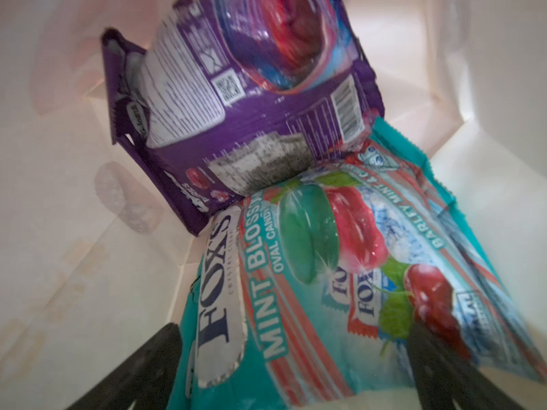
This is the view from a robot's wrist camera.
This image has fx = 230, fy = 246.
purple packet (x, y): [245, 117]
